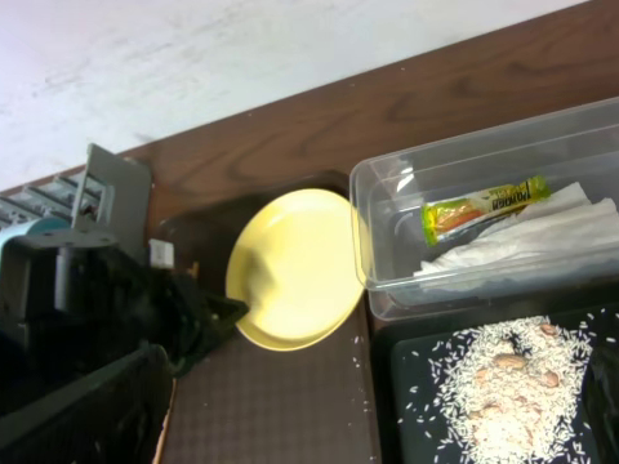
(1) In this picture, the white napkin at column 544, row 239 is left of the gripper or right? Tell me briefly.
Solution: Right, as far as I can tell.
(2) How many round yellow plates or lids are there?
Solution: Just one.
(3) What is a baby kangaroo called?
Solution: A joey.
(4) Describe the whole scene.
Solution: A round pale yellow dish sits on a dark surface next to a clear plastic bin holding a shiny wrapped packet and some crumpled white tissue. Below the bin is a black tray with a pile of white rice-like grains and some brown pieces mixed in. Dark gripper parts show at the left, near a grey rack, and a pale surface runs across the top.
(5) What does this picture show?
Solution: It shows a robot gripper's view of a table with a pale yellow round dish, a clear plastic bin, and a black tray of spilled rice-like grains.
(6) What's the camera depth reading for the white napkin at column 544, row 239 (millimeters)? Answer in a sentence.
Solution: The camera is 401 mm from the white napkin at column 544, row 239.
